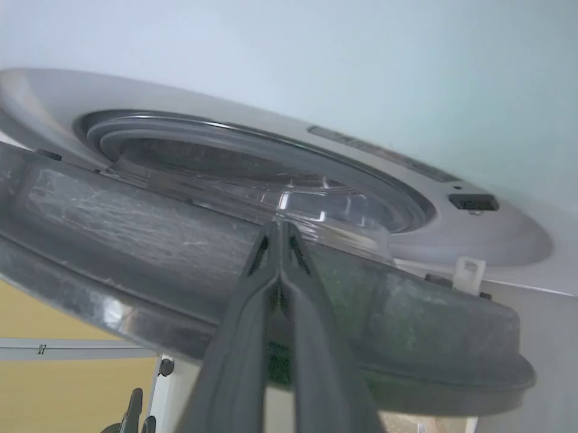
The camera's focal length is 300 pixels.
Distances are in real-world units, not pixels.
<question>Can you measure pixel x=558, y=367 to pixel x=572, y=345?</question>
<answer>I'd say 4.1cm.</answer>
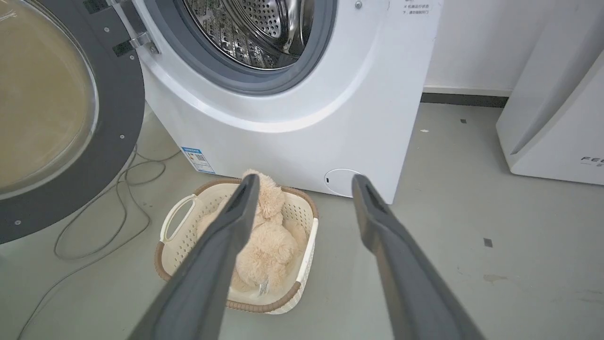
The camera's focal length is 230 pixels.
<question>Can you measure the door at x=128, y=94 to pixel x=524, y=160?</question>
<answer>I'd say 92.5cm.</answer>
